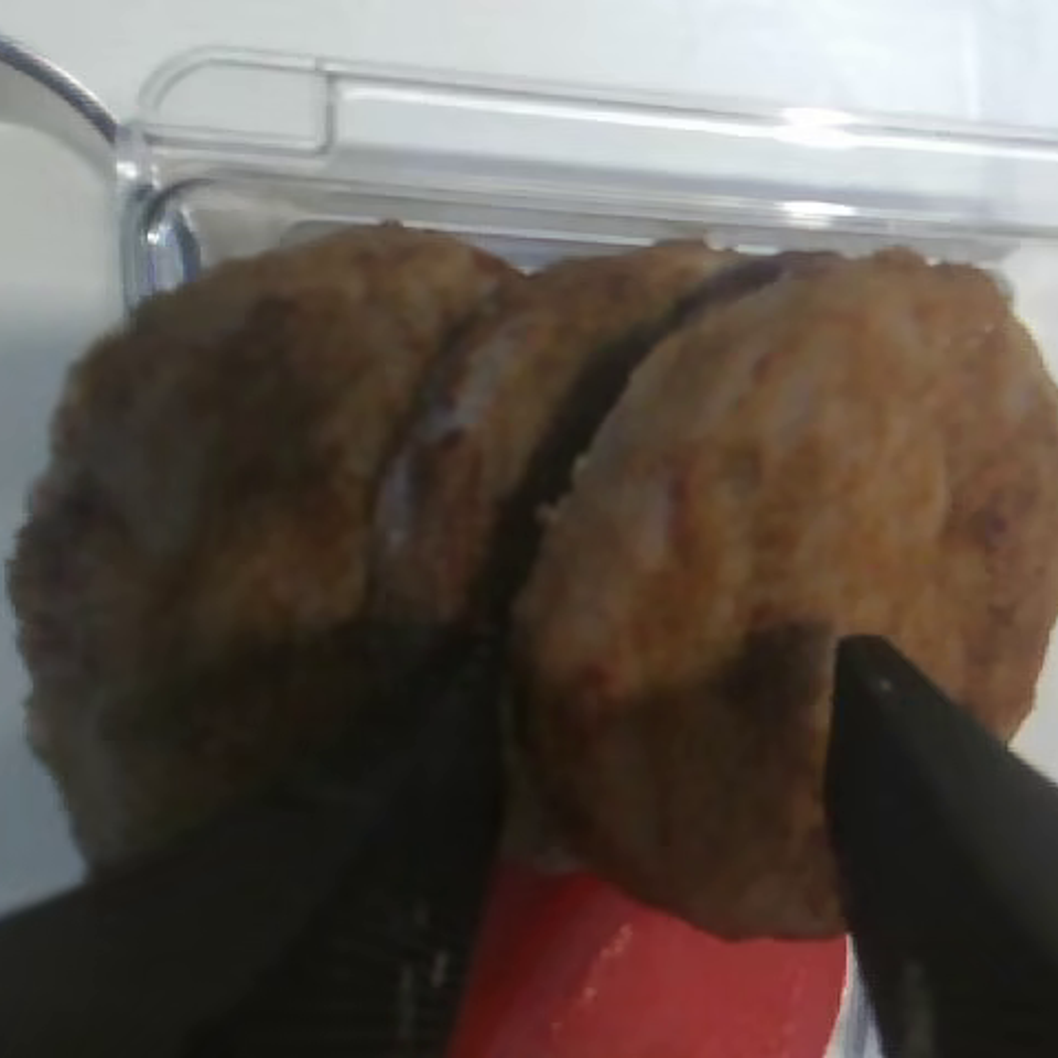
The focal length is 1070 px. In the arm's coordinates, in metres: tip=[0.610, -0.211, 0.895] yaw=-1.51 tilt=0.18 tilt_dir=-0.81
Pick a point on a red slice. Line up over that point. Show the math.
Red slice: pixel (583, 975)
Going straight down, the gripper lands at: (669, 716)
Offset right in the image ≈ -0.008 m
Offset up in the image ≈ -0.054 m
Image right, in the arm's axes = (cos(yaw), sin(yaw)) = (cos(-1.51), sin(-1.51)) = (0.061, -0.998)
Image up, in the arm's axes = (-sin(yaw), cos(yaw)) = (0.998, 0.061)
Move = offset right * image right + offset up * image up = -0.008 * (0.061, -0.998) + (-0.054) * (0.998, 0.061) = (-0.054, 0.005) m
Goal = tip + move = (0.610, -0.211) + (-0.054, 0.005) = (0.556, -0.206) m
Length of the move = sqrt((-0.054)^2 + 0.005^2) = 0.054 m
Lined up to begin with (within 0.02 m)? 0.054 >= 0.02, so no
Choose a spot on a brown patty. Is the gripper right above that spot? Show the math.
Brown patty: pixel (847, 452)
Going straight down, the gripper lands at: (669, 716)
Offset right in the image ≈ 0.019 m
Offset up in the image ≈ 0.031 m
Image right, in the arm's axes = (cos(yaw), sin(yaw)) = (cos(-1.51), sin(-1.51)) = (0.061, -0.998)
Image up, in the arm's axes = (-sin(yaw), cos(yaw)) = (0.998, 0.061)
Move = offset right * image right + offset up * image up = 0.019 * (0.061, -0.998) + 0.031 * (0.998, 0.061) = (0.032, -0.017) m
Goal = tip + move = (0.610, -0.211) + (0.032, -0.017) = (0.642, -0.228) m
Length of the move = sqrt(0.032^2 + (-0.017)^2) = 0.036 m
Lined up (within 0.02 m)? 0.036 >= 0.02, so no
